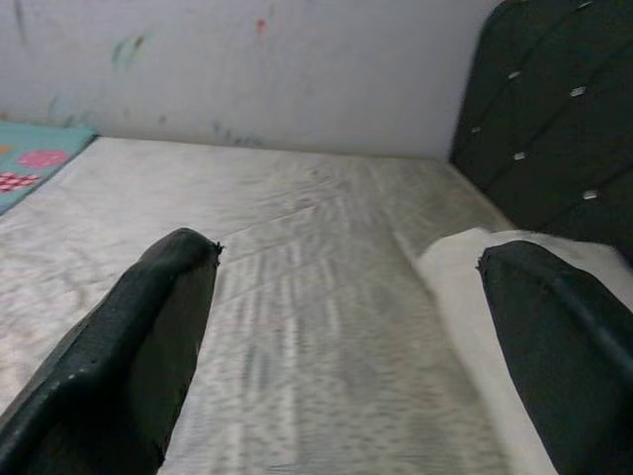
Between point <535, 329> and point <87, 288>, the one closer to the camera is point <535, 329>.
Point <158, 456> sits 7.0 centimetres from the camera.
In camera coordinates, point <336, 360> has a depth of 59.4 centimetres.
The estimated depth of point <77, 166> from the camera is 110.8 centimetres.
